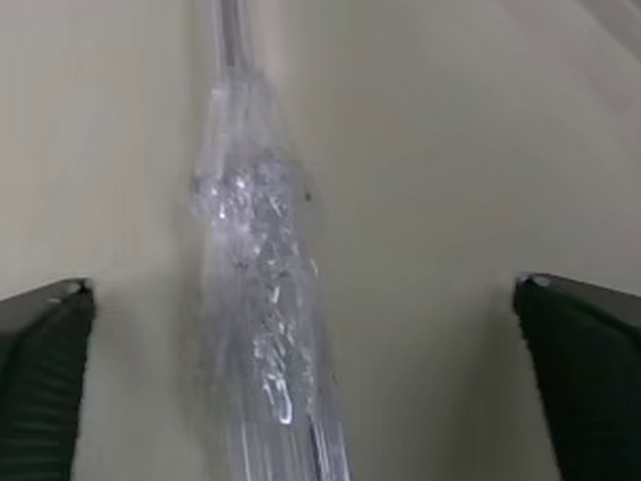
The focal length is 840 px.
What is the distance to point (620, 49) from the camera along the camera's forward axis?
0.412 feet

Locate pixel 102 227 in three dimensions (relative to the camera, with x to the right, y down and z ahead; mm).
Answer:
(-29, -2, 107)

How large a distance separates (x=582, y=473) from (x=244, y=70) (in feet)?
0.219

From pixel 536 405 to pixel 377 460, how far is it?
2.1 cm

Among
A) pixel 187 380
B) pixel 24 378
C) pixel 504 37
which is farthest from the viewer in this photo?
pixel 504 37

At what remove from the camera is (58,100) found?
0.368 ft

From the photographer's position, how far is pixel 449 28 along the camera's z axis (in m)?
0.123

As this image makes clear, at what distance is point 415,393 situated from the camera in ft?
0.340

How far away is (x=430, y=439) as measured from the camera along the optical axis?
4.01 inches

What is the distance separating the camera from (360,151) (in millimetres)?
114

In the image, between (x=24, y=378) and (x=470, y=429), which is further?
(x=470, y=429)

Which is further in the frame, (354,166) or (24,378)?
(354,166)

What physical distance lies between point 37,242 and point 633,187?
81 mm

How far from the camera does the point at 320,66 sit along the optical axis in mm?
117

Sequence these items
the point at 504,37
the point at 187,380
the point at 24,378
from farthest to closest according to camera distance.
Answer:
the point at 504,37, the point at 187,380, the point at 24,378

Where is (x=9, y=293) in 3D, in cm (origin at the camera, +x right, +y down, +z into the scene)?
(-4.0, 0.7, 10.4)

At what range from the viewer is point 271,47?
0.118 meters

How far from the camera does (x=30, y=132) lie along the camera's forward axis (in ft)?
0.363

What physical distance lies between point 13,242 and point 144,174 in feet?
0.064

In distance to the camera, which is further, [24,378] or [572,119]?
[572,119]

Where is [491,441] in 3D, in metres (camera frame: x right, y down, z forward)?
(0.020, 0.024, 0.102)

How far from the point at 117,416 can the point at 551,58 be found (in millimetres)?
79

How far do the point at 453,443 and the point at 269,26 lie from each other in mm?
62
